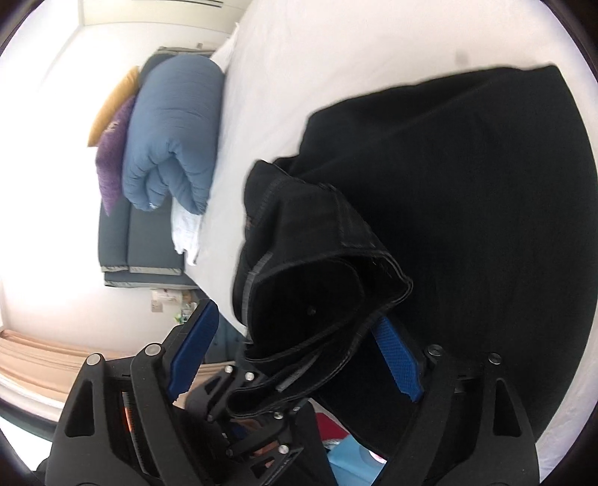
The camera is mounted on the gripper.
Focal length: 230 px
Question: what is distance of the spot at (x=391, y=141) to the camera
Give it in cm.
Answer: 13.1 cm

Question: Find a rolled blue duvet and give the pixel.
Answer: (x=175, y=135)

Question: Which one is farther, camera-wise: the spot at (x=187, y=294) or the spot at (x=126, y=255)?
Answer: The spot at (x=187, y=294)

